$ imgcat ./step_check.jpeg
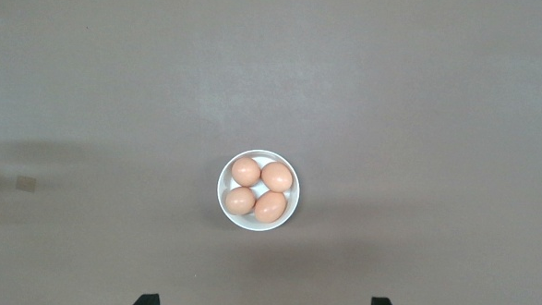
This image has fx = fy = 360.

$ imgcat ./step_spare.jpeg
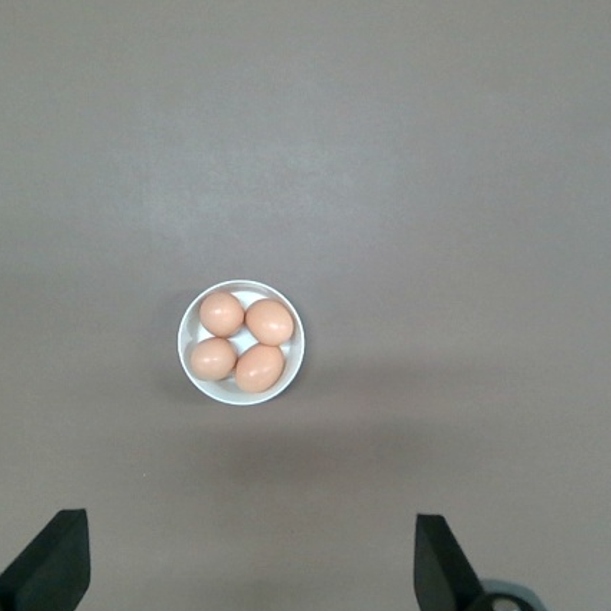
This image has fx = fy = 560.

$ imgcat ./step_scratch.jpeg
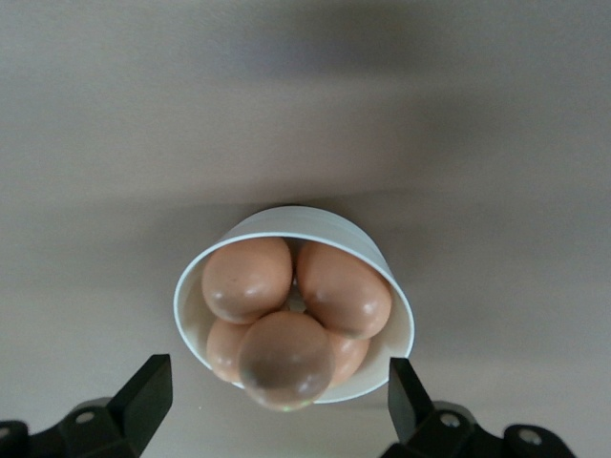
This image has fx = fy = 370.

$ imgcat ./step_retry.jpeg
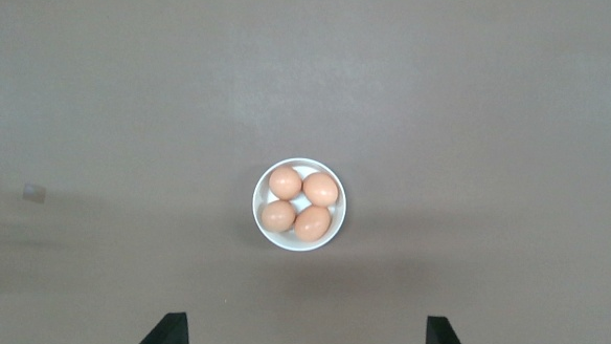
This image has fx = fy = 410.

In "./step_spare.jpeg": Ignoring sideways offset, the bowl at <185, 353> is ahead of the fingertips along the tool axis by 14.4 inches.
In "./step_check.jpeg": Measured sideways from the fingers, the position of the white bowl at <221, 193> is 3.5 inches left.
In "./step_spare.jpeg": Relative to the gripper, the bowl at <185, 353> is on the left.
